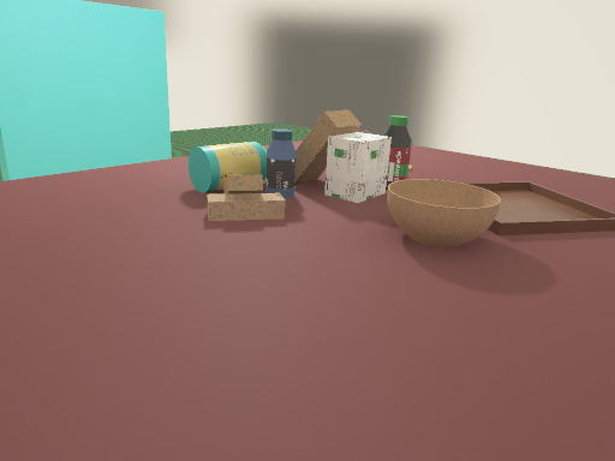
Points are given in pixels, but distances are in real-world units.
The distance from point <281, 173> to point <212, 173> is 4.0 in.
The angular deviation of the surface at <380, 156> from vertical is 0°.
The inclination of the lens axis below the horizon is 20°.
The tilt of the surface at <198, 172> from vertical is 0°.
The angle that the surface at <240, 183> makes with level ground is 66°.
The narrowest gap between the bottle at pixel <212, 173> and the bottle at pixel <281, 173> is 0.8 in.
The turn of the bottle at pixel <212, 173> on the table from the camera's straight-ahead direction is 46°.
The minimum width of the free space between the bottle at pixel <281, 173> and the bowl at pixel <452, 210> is 6.6 in.
